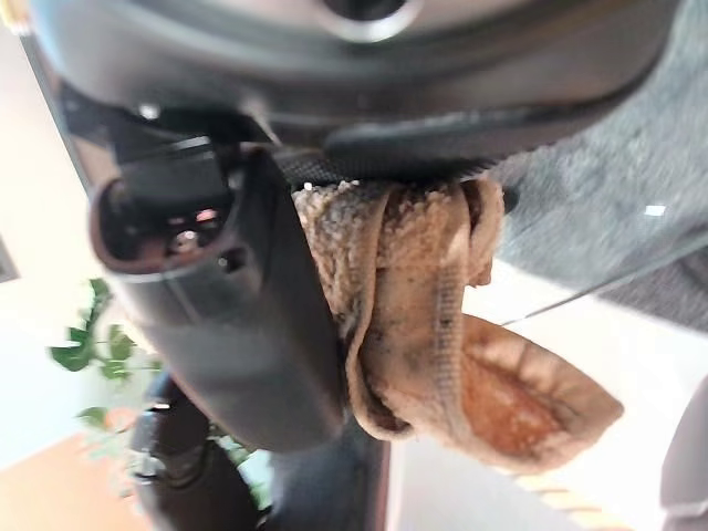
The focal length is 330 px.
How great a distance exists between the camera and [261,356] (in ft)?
0.22

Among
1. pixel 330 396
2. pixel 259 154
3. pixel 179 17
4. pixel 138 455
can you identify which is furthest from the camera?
pixel 138 455

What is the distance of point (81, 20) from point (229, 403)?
6.8 centimetres

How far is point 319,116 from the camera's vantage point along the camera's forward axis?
0.168ft

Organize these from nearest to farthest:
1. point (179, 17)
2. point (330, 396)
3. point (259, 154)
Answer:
point (179, 17)
point (259, 154)
point (330, 396)

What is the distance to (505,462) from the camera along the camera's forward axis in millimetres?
81

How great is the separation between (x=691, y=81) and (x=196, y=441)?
0.27 meters

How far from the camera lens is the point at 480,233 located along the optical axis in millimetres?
75

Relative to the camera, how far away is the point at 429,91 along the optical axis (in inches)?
1.80

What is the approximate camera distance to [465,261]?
2.85 inches

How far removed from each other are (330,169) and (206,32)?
37 millimetres

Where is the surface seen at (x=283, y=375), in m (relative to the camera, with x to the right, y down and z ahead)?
(-0.015, 0.021, 0.072)

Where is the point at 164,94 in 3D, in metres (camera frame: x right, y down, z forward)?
(-0.025, -0.024, 0.045)

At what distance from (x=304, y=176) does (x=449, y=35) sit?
0.04 meters

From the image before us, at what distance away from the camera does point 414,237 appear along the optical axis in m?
0.07

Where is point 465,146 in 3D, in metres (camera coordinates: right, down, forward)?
(0.019, -0.022, 0.057)

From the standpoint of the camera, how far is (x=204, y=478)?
0.517 feet

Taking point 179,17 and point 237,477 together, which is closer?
point 179,17

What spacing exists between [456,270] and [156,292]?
0.187ft

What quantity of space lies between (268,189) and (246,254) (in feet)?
0.04

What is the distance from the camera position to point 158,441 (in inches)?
5.75

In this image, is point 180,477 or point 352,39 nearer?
point 352,39
